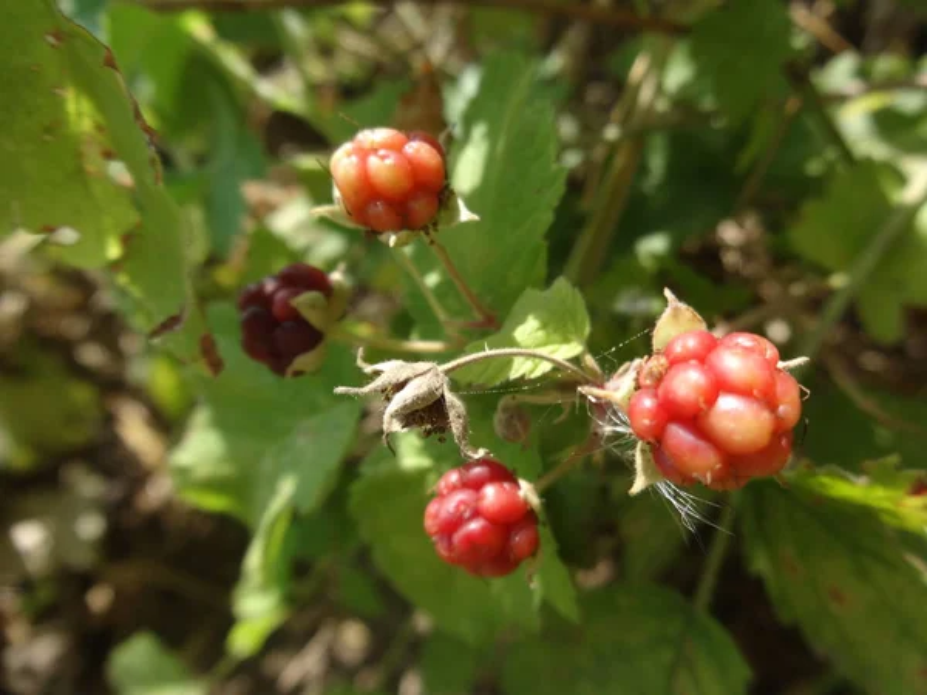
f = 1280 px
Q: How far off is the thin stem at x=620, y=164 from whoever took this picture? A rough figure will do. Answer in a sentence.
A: The thin stem at x=620, y=164 sits 17 cm from the camera.
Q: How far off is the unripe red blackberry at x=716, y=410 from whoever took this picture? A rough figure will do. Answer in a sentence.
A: The unripe red blackberry at x=716, y=410 sits 10 cm from the camera.
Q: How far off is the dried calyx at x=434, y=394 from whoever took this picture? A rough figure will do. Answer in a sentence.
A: The dried calyx at x=434, y=394 sits 10 cm from the camera.
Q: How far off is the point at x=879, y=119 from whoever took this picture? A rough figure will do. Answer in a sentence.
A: The point at x=879, y=119 sits 18 cm from the camera.
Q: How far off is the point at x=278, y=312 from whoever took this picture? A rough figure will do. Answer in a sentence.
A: The point at x=278, y=312 sits 12 cm from the camera.
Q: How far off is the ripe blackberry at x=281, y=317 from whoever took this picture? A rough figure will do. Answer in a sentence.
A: The ripe blackberry at x=281, y=317 sits 12 cm from the camera.
